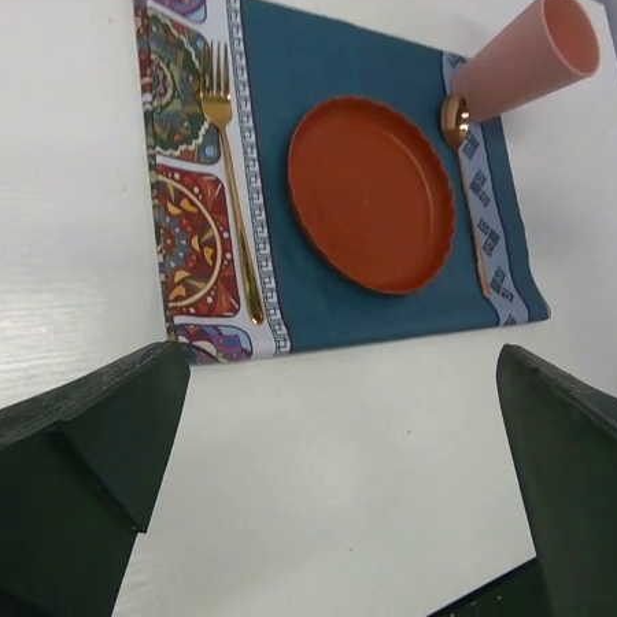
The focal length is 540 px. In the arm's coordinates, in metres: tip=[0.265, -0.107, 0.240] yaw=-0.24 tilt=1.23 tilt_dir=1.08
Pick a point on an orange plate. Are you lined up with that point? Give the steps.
Orange plate: at (369, 184)
Spot straight below the gripper: (140, 398)
Error right in the image ≈ 0.172 m
Error up in the image ≈ 0.193 m
Image right, in the arm's axes = (cos(yaw), sin(yaw)) = (cos(-0.24), sin(-0.24)) = (0.971, -0.238)
Image up, in the arm's axes = (-sin(yaw), cos(yaw)) = (0.238, 0.971)
Move = error right × image right + error up × image up = 0.172 × (0.971, -0.238) + 0.193 × (0.238, 0.971) = (0.213, 0.146) m
New position = tip + move = (0.265, -0.107) + (0.213, 0.146) = (0.478, 0.039) m
Distance to move = √(0.213² + 0.146²) = 0.258 m
Lined up (within 0.02 m)? 0.258 ≥ 0.02, so no
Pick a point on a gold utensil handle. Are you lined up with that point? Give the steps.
Gold utensil handle: at (250, 284)
Spot straight below the gripper: (140, 398)
Error right in the image ≈ 0.065 m
Error up in the image ≈ 0.083 m
Image right, in the arm's axes = (cos(yaw), sin(yaw)) = (cos(-0.24), sin(-0.24)) = (0.971, -0.238)
Image up, in the arm's axes = (-sin(yaw), cos(yaw)) = (0.238, 0.971)
Move = error right × image right + error up × image up = 0.065 × (0.971, -0.238) + 0.083 × (0.238, 0.971) = (0.083, 0.065) m
New position = tip + move = (0.265, -0.107) + (0.083, 0.065) = (0.348, -0.042) m
Distance to move = √(0.083² + 0.065²) = 0.105 m
Lined up (within 0.02 m)? 0.105 ≥ 0.02, so no
